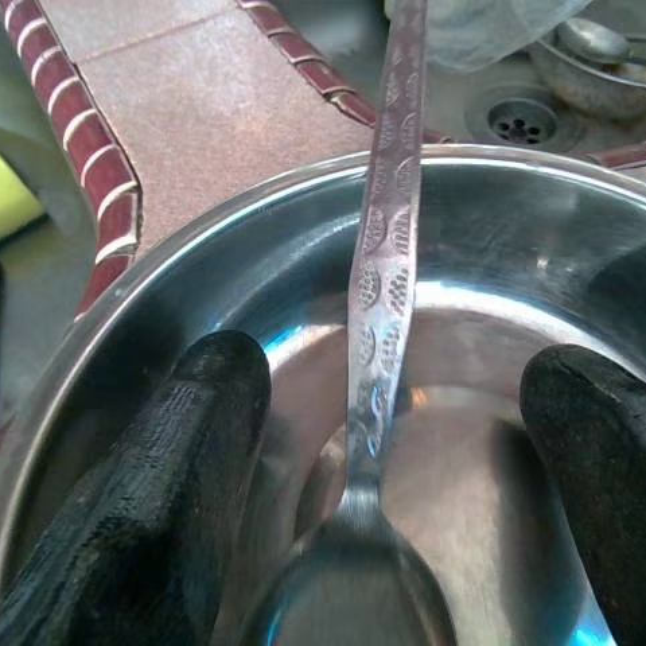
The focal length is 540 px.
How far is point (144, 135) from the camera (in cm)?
16.2
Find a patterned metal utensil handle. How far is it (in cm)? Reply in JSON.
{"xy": [382, 283], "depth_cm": 10.1}
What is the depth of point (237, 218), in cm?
10.8
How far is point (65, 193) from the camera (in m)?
0.329
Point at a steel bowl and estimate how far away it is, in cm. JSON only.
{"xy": [547, 249], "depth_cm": 12.1}
